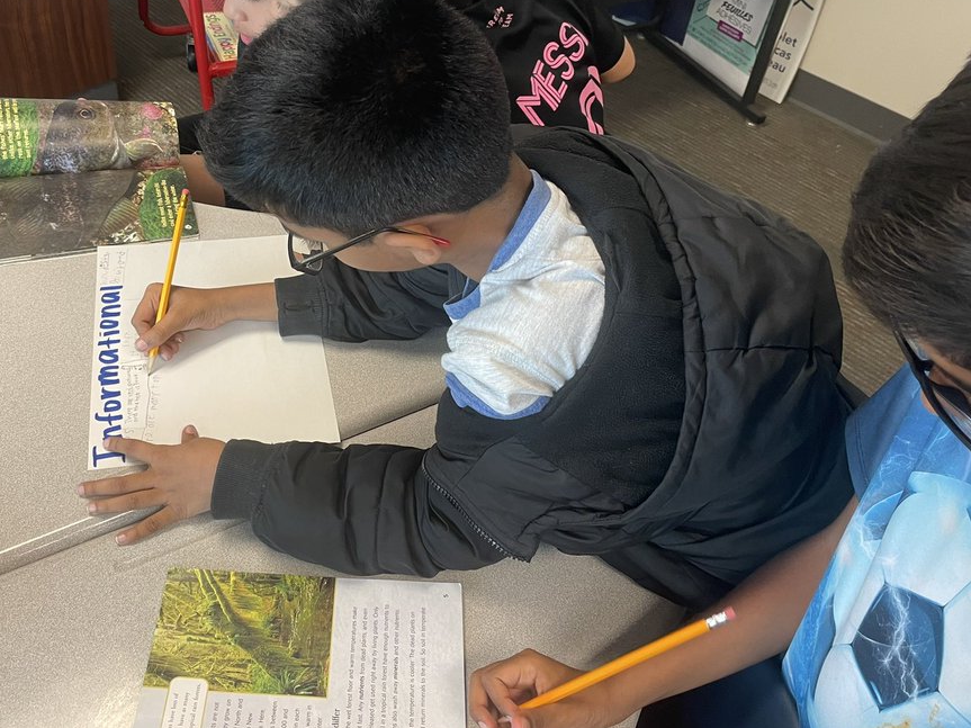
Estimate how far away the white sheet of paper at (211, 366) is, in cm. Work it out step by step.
Edge pixels: (92, 353), (325, 353)
Actual size: about 24.6 cm
Size in pixels = 325 - 92 = 233 px
Focal length: about 890 px
Depth = focal length * actual size / size in pixels = 890 * 24.6 / 233 = 94.0 cm
